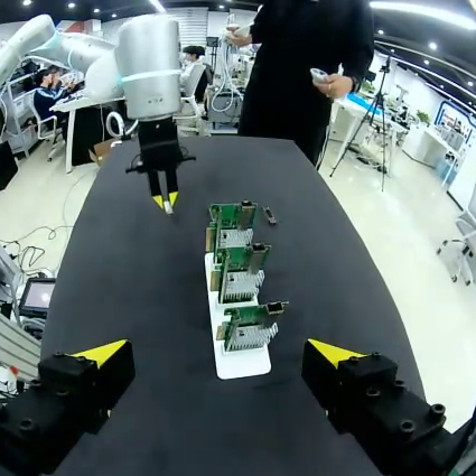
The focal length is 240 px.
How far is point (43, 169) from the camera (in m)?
2.063
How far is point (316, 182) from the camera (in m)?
0.623
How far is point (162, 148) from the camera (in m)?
0.353
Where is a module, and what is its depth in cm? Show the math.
Location: (238, 274)
Edges: (216, 268), (264, 278)
Apparent size = √((264 − 216)² + (278 − 268)²) = 49 px
Real size ≈ 6.4 cm
Distance from the camera = focal length × real size ÷ apparent size = 240 × 6.4 ÷ 49 = 31.3 cm
